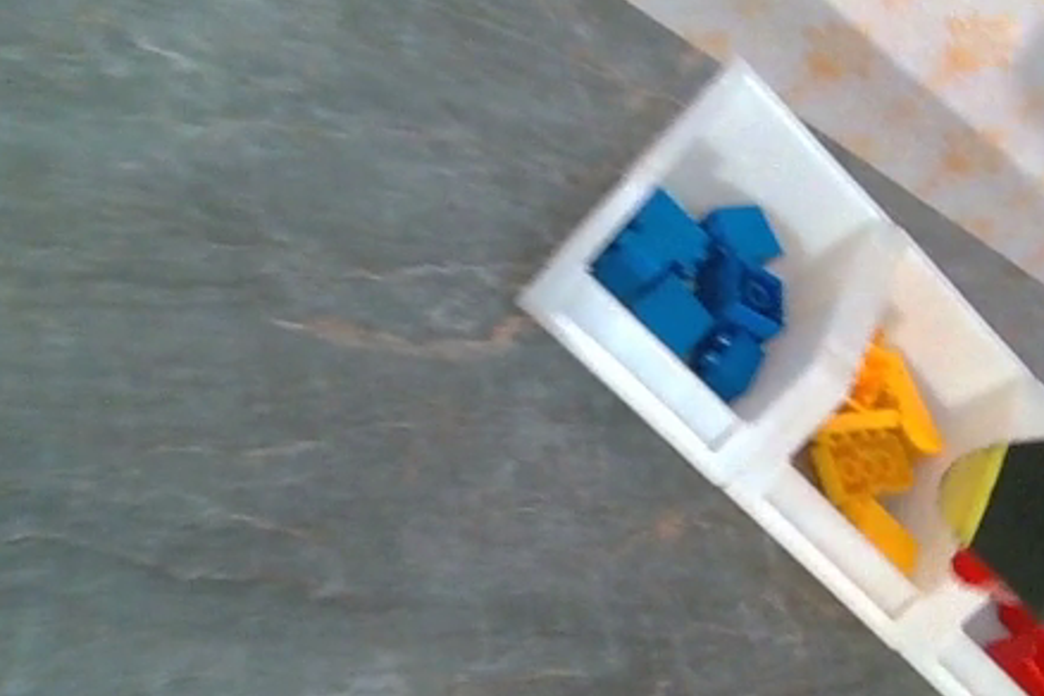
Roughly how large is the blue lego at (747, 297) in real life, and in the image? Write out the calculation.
Real size ≈ 4.5 cm
Opposite edges: (700, 276), (782, 314)
Size in the image = √((782 - 700)² + (314 - 276)²) = 90 px
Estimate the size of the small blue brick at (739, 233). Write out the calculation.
Real size ≈ 3.4 cm
Opposite edges: (727, 209), (756, 266)
Size in the image = √((756 - 727)² + (266 - 209)²) = 64 px
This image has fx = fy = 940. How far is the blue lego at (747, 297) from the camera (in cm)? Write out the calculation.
Depth = focal length × real size / size in the image = 940 × 4.5 / 90 = 47.0 cm
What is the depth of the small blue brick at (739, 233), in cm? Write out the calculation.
Depth = focal length × real size / size in the image = 940 × 3.4 / 64 = 49.9 cm
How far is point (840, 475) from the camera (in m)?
0.477
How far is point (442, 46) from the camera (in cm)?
45.8
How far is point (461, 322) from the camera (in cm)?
39.9
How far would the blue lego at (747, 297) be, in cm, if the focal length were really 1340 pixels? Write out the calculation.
Depth = focal length × real size / size in the image = 1340 × 4.5 / 90 = 67.0 cm
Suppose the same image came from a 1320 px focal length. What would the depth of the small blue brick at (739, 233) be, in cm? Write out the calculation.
Depth = focal length × real size / size in the image = 1320 × 3.4 / 64 = 70.1 cm
